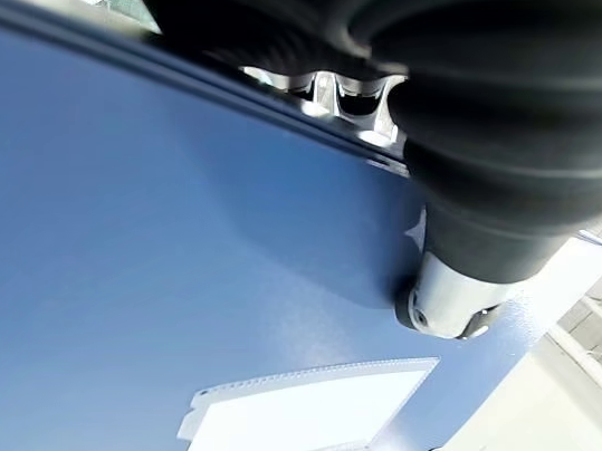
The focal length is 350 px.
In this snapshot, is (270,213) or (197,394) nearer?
(270,213)

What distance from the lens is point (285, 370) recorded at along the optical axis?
121 mm

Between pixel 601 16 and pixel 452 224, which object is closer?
pixel 601 16

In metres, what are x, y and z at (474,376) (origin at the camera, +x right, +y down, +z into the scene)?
(0.094, 0.082, 0.178)

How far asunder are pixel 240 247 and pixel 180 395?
6.1 cm

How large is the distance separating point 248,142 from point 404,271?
6.7cm

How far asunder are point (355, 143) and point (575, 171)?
44 mm

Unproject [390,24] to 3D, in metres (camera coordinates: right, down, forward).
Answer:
(0.014, -0.031, 0.057)

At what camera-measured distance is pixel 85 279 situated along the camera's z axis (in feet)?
0.267

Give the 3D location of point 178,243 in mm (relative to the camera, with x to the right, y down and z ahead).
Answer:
(-28, 4, 83)

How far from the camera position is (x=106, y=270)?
8.2 cm

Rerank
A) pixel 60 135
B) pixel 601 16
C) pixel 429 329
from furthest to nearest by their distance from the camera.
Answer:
pixel 429 329 > pixel 60 135 > pixel 601 16

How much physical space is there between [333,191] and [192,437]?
0.108 m

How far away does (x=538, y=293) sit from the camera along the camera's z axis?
14.7 cm

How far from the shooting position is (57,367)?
0.305ft

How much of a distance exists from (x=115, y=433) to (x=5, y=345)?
0.051 metres

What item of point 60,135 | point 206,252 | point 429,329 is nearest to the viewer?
point 60,135

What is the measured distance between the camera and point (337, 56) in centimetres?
8.1

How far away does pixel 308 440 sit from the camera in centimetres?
15.9

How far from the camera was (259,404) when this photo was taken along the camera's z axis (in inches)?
5.10

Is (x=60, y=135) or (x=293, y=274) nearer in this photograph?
(x=60, y=135)

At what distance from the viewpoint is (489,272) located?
0.273 feet

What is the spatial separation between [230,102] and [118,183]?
0.027m
